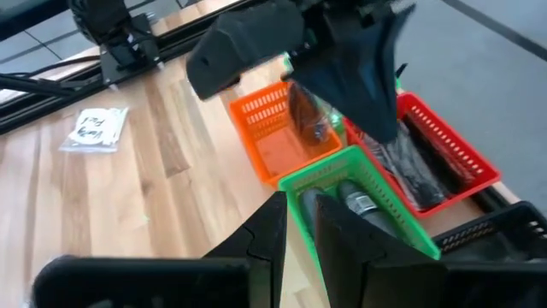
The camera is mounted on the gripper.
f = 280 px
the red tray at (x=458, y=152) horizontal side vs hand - Right.
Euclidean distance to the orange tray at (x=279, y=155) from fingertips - 31.3 cm.
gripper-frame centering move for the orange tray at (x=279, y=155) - Left: 0.2 cm, then down: 9.3 cm.
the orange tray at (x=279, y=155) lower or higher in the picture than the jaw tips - Higher.
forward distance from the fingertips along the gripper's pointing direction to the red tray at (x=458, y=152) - 21.4 cm.
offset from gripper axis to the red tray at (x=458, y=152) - Right: 21.1 cm, then down: 5.7 cm.
